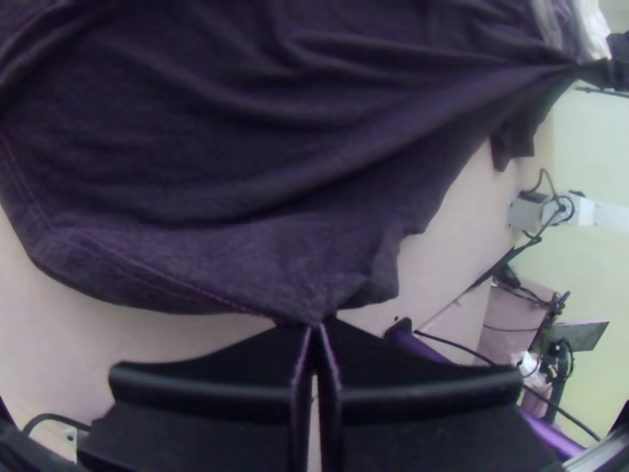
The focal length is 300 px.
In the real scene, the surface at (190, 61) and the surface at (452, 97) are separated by 256 millimeters, point to point.
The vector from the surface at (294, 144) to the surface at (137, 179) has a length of 115 millimeters.
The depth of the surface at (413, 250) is 332 millimeters.
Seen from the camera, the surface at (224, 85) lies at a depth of 178 millimeters.
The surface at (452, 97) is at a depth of 273 millimeters.
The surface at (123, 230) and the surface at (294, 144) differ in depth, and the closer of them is the surface at (123, 230).
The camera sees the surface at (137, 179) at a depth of 170 millimeters.
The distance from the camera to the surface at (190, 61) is 162 millimeters.
